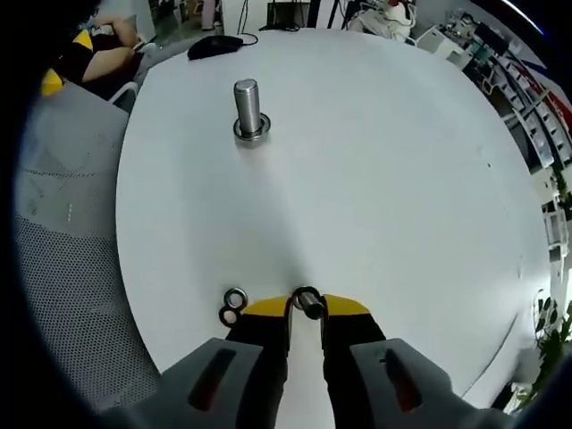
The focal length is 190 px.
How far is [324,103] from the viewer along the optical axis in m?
0.21

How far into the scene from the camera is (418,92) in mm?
250

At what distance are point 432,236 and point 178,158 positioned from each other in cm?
29.0

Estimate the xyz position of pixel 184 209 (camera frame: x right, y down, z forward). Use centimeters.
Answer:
(-10.8, -0.2, 15.4)

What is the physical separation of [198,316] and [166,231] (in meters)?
0.09

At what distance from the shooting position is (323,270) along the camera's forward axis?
0.493 ft

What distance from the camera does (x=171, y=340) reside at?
4.58 inches

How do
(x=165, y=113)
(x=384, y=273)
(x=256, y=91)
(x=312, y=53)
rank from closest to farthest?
(x=256, y=91) → (x=384, y=273) → (x=165, y=113) → (x=312, y=53)

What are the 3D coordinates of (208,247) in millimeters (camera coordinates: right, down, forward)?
(-77, 31, 147)

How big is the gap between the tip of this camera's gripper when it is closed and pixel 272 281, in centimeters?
3.7

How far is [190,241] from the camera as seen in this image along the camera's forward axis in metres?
0.15

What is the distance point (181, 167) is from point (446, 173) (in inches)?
12.86

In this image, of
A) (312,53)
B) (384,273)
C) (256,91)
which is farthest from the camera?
(312,53)

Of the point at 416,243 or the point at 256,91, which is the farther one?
the point at 416,243

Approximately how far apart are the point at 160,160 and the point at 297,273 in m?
0.19

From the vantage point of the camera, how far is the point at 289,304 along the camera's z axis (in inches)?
3.73

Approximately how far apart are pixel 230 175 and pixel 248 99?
73mm

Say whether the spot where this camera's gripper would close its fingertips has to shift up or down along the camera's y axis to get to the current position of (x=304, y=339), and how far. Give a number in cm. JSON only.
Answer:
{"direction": "down", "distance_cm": 5.2}

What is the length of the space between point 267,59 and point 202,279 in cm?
32.7

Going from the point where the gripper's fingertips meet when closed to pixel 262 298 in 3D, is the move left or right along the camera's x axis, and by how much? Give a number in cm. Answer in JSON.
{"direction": "left", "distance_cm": 4.1}

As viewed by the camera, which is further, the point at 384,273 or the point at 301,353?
the point at 384,273

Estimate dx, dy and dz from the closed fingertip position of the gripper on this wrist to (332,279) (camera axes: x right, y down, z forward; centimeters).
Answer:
(1.8, 0.2, 2.1)

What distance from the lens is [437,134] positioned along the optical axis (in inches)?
8.53

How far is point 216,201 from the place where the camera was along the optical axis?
0.523ft

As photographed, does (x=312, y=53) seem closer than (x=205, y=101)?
No

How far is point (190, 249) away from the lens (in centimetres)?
14.5

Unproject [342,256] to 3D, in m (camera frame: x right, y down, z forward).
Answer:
(0.038, 0.039, 0.154)
